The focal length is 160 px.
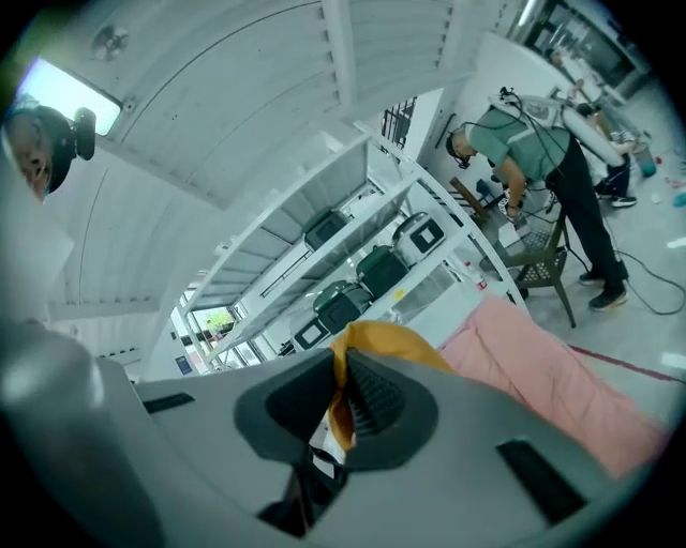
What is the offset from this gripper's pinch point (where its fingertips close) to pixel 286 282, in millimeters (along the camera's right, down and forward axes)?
(-304, 9, 741)

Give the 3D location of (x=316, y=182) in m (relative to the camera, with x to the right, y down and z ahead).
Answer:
(-0.176, -0.569, 0.960)

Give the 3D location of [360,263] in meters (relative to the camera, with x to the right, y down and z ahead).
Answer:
(0.104, -0.043, 1.010)

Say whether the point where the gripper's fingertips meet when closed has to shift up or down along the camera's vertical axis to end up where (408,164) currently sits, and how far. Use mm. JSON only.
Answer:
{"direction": "up", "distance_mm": 687}

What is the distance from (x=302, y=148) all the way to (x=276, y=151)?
0.310 metres

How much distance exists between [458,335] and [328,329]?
2.366 ft

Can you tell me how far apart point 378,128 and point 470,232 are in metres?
4.612

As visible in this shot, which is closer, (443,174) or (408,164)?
(408,164)

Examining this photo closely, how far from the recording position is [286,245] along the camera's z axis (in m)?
1.427

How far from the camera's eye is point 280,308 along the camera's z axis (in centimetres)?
137.0

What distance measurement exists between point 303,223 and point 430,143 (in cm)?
416.4

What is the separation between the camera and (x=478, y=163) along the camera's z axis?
2.807 metres

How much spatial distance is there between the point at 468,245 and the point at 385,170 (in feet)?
3.156

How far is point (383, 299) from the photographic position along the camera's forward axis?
833mm

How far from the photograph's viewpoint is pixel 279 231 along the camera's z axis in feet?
3.788

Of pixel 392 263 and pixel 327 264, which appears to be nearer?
pixel 392 263

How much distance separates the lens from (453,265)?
124.4 cm

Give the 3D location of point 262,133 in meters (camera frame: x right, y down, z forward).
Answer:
(-0.821, -1.380, 1.226)

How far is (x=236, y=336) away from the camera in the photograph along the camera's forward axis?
88.7 cm

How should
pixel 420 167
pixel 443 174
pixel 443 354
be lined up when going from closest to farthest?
1. pixel 443 354
2. pixel 420 167
3. pixel 443 174

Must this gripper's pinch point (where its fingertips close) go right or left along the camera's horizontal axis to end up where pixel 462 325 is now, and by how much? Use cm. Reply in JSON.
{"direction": "right", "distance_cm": 40.4}

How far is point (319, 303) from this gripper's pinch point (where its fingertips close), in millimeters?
884

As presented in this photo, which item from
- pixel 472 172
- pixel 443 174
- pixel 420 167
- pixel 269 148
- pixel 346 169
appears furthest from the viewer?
pixel 443 174

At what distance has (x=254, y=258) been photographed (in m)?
1.188

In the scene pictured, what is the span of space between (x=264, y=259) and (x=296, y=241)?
34.0 centimetres

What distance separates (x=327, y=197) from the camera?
1.215 m

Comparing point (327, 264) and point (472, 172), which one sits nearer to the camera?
point (327, 264)
